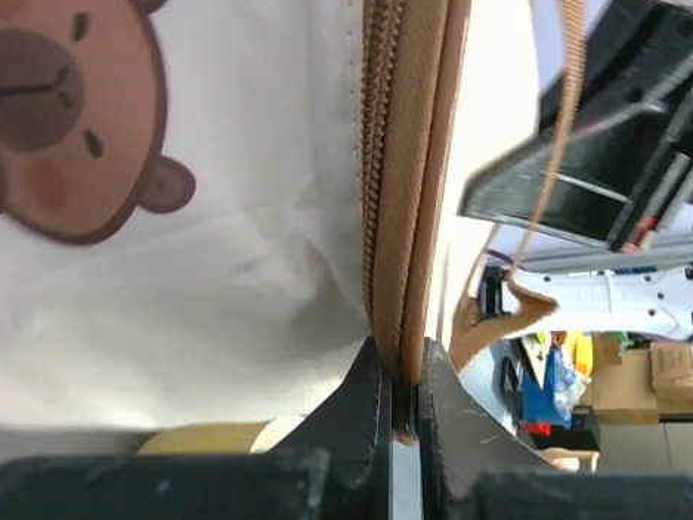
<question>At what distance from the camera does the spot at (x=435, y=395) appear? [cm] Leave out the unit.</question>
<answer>9.9</answer>
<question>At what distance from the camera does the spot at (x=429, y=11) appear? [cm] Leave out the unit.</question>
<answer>10.5</answer>
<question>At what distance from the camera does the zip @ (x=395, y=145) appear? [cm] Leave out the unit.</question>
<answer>11.4</answer>
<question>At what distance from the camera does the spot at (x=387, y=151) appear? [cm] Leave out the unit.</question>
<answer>11.6</answer>
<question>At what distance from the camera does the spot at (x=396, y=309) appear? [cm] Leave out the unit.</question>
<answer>12.4</answer>
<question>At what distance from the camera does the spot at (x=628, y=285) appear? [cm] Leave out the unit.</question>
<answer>55.1</answer>
